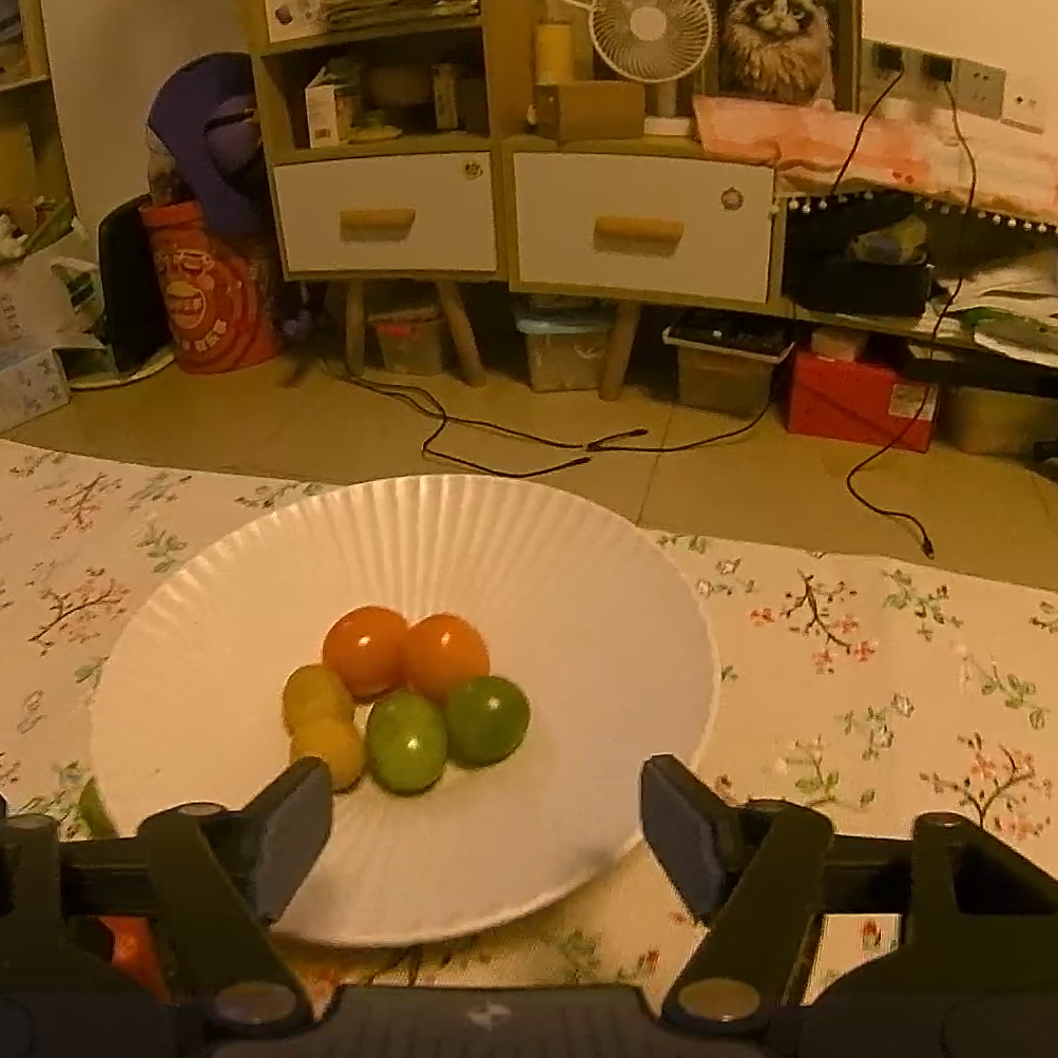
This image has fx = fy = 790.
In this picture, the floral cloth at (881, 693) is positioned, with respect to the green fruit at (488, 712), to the right.
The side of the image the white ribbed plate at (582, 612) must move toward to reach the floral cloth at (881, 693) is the right.
